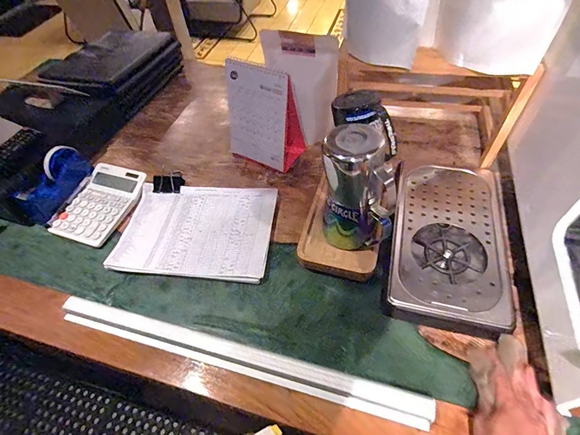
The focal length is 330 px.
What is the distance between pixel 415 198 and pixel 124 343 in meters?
0.57

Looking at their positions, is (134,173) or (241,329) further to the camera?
(134,173)

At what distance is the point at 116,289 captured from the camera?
0.61 metres

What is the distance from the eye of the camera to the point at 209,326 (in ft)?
1.82

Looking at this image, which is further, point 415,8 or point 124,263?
point 124,263

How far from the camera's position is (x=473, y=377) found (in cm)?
46.1

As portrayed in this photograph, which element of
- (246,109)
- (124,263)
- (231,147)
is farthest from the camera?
(231,147)

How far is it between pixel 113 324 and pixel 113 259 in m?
0.12

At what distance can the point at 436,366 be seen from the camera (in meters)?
0.48

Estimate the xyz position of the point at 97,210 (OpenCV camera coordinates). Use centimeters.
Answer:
(-40.6, -1.4, 70.3)

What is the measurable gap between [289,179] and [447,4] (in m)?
0.42

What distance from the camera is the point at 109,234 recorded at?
2.215ft

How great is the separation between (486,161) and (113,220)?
2.543 ft

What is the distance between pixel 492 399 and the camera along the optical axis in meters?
0.42

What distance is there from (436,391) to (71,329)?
59.6cm

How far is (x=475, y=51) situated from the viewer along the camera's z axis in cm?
53.2

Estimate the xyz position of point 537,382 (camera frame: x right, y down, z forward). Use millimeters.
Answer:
(331, 221, 447)

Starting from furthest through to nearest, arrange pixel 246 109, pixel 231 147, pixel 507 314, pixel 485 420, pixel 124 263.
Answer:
1. pixel 231 147
2. pixel 246 109
3. pixel 124 263
4. pixel 507 314
5. pixel 485 420

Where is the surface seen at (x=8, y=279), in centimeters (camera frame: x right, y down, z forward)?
(-57.6, 12.7, 68.3)

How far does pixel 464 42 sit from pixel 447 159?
0.891ft

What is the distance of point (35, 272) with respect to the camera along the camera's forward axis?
681mm

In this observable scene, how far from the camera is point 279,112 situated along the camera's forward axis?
66.0cm

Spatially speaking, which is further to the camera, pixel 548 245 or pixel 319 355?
pixel 319 355
